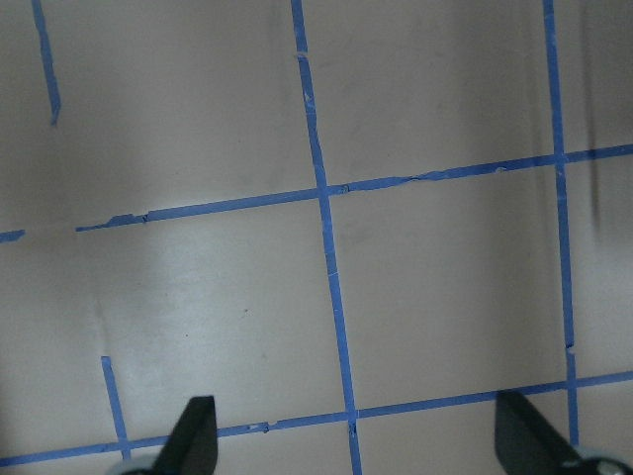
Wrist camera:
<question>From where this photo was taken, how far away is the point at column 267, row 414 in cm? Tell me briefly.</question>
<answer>Somewhere near 49.1 centimeters.</answer>
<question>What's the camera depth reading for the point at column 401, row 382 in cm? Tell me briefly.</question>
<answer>48.9 centimeters, roughly.</answer>
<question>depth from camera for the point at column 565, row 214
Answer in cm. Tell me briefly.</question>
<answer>46.6 centimeters, roughly.</answer>
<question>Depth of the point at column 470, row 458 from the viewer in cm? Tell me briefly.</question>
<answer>Approximately 50.2 centimeters.</answer>
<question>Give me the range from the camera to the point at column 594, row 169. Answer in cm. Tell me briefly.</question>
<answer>46.0 centimeters.</answer>
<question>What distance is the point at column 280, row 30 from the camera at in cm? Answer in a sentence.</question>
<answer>It's roughly 43.8 centimeters from the lens.</answer>
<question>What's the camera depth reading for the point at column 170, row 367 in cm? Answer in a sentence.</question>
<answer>I'd estimate 48.2 centimeters.</answer>
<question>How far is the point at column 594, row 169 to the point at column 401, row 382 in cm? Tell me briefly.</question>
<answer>Roughly 29.3 centimeters in a straight line.</answer>
